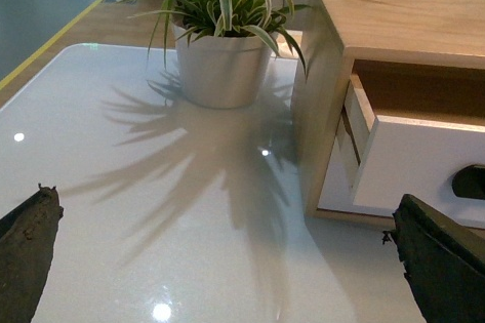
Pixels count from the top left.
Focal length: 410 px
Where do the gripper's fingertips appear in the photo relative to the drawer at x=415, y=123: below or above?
Below.

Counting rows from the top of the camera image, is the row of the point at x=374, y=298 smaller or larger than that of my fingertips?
Larger.

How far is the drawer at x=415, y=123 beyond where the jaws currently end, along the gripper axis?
6.2 inches.

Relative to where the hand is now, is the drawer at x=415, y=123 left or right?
Right.

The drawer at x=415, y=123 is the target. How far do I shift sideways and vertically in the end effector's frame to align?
Right: 5.7 inches, down: 2.7 inches.

